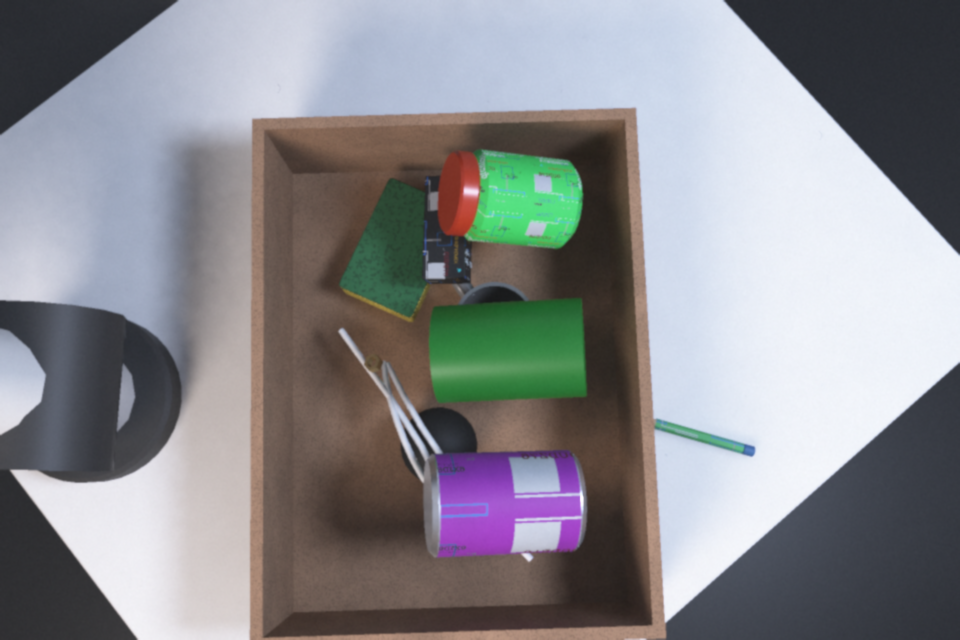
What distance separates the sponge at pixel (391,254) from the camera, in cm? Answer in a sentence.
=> Relative to the camera, the sponge at pixel (391,254) sits at a depth of 81 cm.
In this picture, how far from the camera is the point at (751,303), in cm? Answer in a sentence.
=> Relative to the camera, the point at (751,303) sits at a depth of 85 cm.
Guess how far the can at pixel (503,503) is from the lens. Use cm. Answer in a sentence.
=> Along the camera's viewing axis, the can at pixel (503,503) is 66 cm out.
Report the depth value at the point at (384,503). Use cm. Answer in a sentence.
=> In camera coordinates, the point at (384,503) has a depth of 82 cm.
